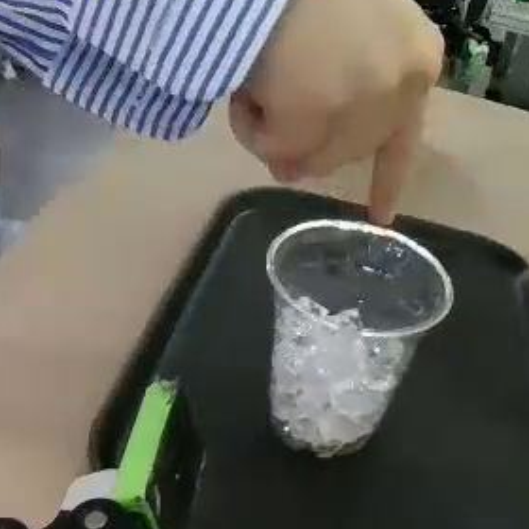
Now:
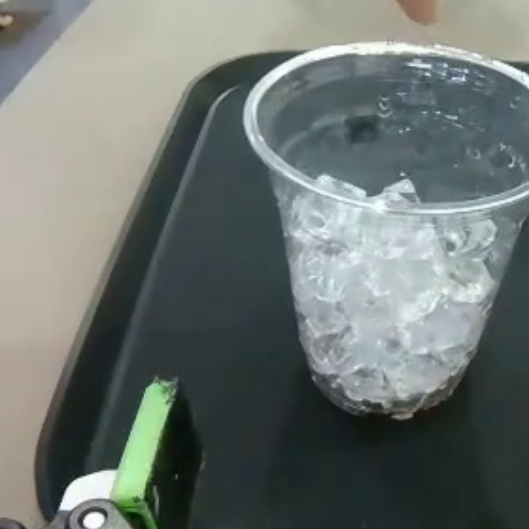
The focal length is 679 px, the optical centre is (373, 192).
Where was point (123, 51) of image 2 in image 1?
[170, 159]
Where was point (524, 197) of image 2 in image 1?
[417, 332]
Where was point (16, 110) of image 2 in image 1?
[83, 187]
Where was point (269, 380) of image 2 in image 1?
[243, 417]
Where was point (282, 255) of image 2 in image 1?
[269, 339]
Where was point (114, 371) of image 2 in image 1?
[143, 390]
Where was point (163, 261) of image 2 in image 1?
[184, 326]
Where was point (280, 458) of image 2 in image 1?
[242, 464]
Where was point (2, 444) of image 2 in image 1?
[59, 420]
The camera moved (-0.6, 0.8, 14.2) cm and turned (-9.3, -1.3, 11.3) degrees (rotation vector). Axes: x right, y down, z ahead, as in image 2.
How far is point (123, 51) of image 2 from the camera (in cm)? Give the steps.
In image 1: (170, 159)
Lens distortion: too large to triangulate
Depth ≈ 45.6 cm
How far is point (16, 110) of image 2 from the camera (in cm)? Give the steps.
In image 1: (83, 187)
Lens distortion: too large to triangulate
Depth ≈ 38.8 cm
